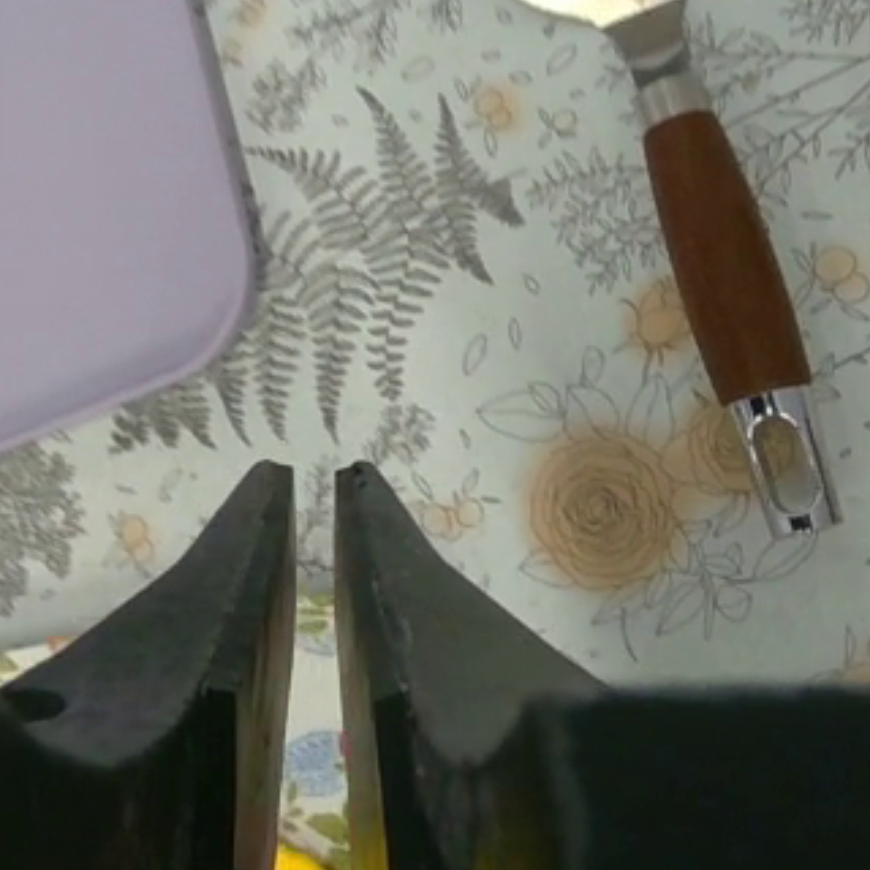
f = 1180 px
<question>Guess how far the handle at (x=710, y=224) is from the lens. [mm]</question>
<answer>From where the picture was taken, the handle at (x=710, y=224) is about 298 millimetres away.</answer>
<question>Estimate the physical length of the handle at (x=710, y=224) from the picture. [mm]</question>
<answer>End to end, the handle at (x=710, y=224) spans about 75 millimetres.</answer>
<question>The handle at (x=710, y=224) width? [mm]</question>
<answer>To fit around the handle at (x=710, y=224), the fingers should spread 24 millimetres.</answer>
